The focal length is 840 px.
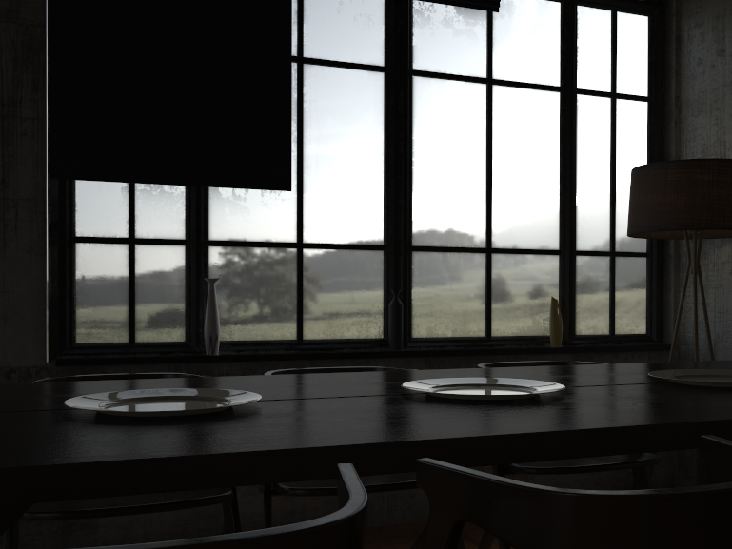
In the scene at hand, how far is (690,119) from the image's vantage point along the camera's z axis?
543 centimetres

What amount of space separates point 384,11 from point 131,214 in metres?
1.86

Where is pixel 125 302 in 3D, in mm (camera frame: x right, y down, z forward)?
(-1245, 145, 4448)

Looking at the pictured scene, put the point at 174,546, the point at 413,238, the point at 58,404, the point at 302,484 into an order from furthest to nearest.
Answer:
1. the point at 413,238
2. the point at 302,484
3. the point at 58,404
4. the point at 174,546

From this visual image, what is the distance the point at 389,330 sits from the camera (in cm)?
482

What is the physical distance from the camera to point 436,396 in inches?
103

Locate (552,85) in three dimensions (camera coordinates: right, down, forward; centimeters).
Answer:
(118, -120, 533)

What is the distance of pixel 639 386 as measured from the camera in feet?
9.45

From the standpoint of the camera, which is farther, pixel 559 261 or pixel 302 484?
pixel 559 261

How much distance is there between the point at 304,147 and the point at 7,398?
2.54 m

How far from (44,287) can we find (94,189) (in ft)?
1.85

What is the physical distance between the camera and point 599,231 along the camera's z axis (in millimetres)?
5422

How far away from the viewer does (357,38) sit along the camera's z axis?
4.90m

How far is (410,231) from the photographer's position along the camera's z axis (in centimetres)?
497

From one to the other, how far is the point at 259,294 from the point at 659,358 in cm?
266

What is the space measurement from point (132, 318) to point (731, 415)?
10.3 feet

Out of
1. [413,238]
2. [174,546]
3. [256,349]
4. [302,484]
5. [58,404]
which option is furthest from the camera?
[413,238]

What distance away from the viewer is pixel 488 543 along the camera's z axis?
3.75 m

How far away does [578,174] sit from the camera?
5.38m

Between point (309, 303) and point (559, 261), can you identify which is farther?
point (559, 261)

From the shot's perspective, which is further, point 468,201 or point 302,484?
point 468,201

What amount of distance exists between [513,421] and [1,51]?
10.9 ft

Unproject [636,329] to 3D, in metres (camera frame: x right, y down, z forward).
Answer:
(1.79, 0.37, 5.50)
